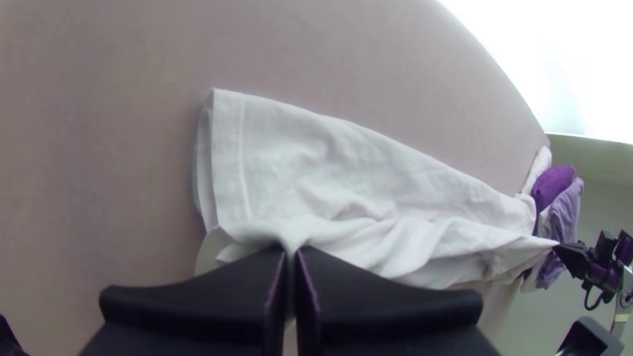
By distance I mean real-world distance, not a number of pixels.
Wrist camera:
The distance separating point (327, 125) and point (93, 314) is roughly 24.5 cm.
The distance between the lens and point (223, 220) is 15.9 cm.
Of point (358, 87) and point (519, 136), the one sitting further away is point (519, 136).
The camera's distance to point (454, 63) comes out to 31.1 cm.
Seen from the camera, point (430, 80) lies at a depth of 28.7 cm.
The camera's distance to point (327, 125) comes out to 20.1 cm.
